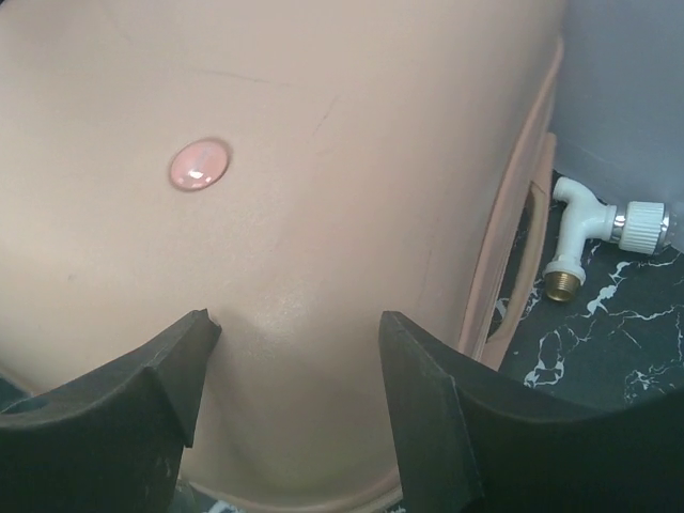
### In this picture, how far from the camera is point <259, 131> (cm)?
About 18.6 cm

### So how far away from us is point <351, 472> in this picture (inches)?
About 5.9 in

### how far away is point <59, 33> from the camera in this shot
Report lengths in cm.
About 24.2 cm

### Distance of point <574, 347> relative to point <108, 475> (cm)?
About 34.1 cm

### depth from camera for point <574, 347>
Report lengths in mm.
About 342 mm

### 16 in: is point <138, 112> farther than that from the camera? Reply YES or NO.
NO

